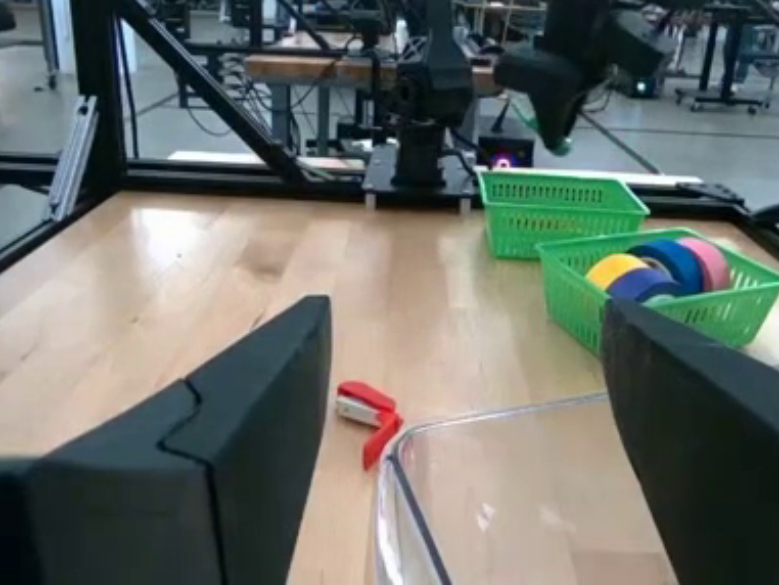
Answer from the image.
In gripper-forward terms, how far away is the stapler remover near column 367, row 412 from the tips? A rough figure will do. Use a full sentence.
=> Measured along the approach axis, the fingertips are short of the stapler remover near column 367, row 412 by 221 mm.
The gripper needs to line up with the stapler remover near column 367, row 412; what side-to-side move does that take? A rough figure will do. Use a full sentence.
=> The left/right displacement of the stapler remover near column 367, row 412 relative to the tool tip is 36 mm left.
Vertical misalignment, gripper frame, to the stapler remover near column 367, row 412: how much and which way? A rough figure will do. Use a full sentence.
=> The vertical component of the stapler remover near column 367, row 412's offset from the gripper axis, in the wrist image, is 182 mm down.
